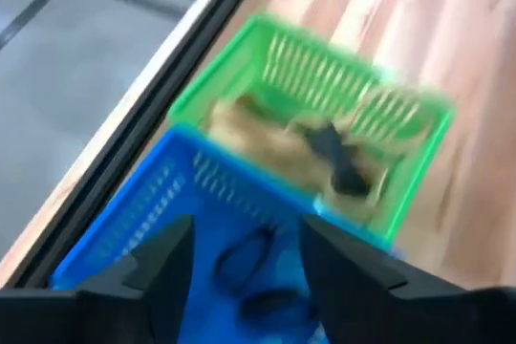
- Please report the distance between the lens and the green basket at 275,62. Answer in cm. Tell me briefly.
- I'd say 25.3 cm.
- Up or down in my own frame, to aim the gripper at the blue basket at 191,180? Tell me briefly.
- The gripper should go down.
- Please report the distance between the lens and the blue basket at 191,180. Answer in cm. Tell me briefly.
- I'd say 22.6 cm.
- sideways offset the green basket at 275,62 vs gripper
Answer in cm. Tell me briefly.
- For the green basket at 275,62: 3.4 cm right.
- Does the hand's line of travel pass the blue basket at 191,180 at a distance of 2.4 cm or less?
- No
